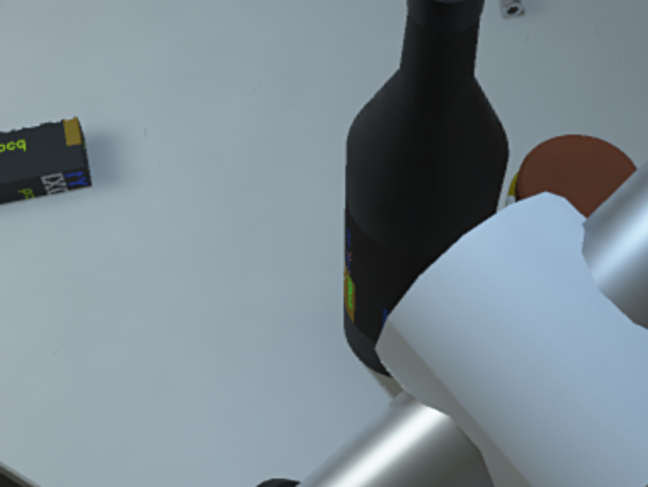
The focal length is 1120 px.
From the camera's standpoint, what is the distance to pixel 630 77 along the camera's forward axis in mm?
785

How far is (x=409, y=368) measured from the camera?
9.35 inches

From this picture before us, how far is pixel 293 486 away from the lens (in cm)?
27.5

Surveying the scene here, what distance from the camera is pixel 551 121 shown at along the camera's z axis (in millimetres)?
768

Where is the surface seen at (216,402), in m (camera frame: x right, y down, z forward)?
(-0.064, 0.096, 0.667)

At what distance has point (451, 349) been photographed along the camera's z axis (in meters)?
0.227

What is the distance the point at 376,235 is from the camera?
0.543 meters

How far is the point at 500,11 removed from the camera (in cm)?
80.9

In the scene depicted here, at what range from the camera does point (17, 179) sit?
2.367 feet

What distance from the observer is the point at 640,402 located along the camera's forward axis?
211 millimetres
